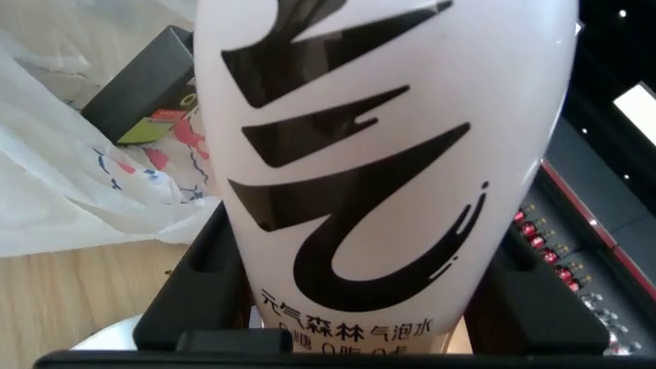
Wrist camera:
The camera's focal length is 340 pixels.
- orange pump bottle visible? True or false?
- False
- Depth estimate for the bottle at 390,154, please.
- Estimated at 5.3 centimetres.
